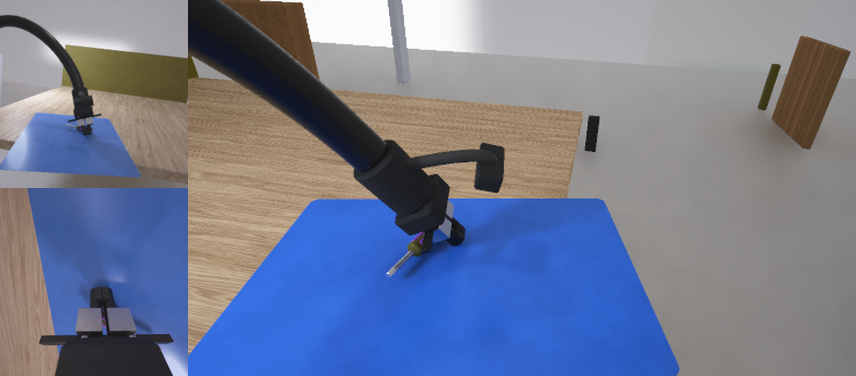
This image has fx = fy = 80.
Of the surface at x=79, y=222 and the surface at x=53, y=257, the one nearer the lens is the surface at x=79, y=222.
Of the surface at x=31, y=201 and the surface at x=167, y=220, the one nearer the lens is the surface at x=167, y=220.
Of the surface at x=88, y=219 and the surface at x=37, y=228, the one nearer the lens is the surface at x=88, y=219.
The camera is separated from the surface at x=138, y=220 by 8.7 cm.
